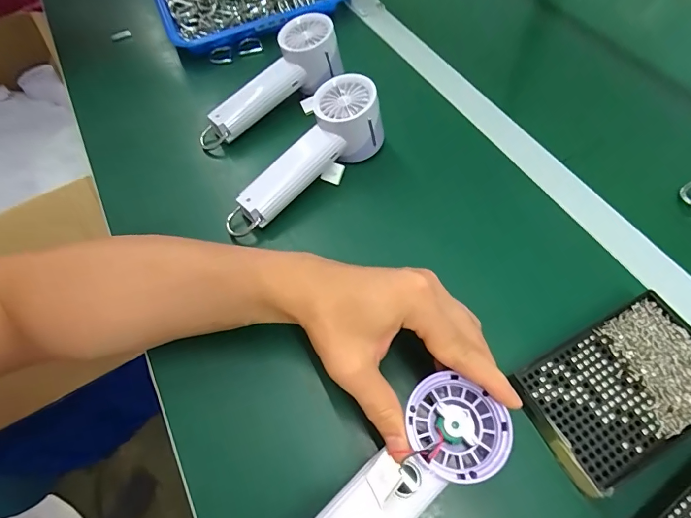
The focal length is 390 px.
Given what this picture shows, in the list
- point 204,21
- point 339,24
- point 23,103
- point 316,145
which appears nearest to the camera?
point 316,145

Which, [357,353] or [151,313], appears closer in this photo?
[357,353]

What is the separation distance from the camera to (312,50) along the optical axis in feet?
1.37

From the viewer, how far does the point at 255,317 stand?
283 millimetres

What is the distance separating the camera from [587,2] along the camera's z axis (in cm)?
75.3

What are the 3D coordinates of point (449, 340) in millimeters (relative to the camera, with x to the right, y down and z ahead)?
(62, 49, 234)

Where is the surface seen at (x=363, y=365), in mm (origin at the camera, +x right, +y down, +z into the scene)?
(11, 62, 228)

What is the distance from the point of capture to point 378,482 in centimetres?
22.8

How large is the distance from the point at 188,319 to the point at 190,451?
0.11 metres

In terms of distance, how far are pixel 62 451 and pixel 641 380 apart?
0.85 meters

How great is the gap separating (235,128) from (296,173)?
0.383 feet

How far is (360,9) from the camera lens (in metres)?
0.54

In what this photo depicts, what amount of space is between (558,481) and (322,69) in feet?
1.49

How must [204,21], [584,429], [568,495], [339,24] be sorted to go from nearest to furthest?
[584,429] < [568,495] < [204,21] < [339,24]

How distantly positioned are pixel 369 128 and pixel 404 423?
264 mm

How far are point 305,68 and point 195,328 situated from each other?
0.30 meters

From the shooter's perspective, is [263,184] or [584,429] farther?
[263,184]

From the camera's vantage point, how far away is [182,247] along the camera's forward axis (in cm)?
30.4

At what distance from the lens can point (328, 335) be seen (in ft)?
0.77

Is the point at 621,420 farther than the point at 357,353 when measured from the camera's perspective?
Yes

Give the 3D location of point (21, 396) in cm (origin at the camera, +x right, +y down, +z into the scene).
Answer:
(-32.8, 13.9, 39.3)

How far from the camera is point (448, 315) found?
24.1cm

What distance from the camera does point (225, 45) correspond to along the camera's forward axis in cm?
50.9
